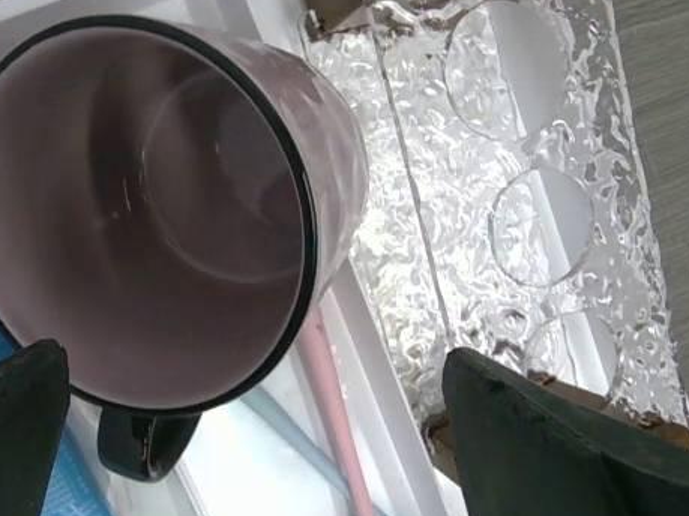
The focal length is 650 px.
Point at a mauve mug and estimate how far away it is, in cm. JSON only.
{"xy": [159, 152], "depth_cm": 22.0}
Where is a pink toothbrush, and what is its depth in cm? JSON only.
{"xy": [314, 345], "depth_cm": 23.8}
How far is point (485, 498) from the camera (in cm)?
11.6
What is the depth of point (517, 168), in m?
0.19
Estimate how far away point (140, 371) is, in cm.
16.3
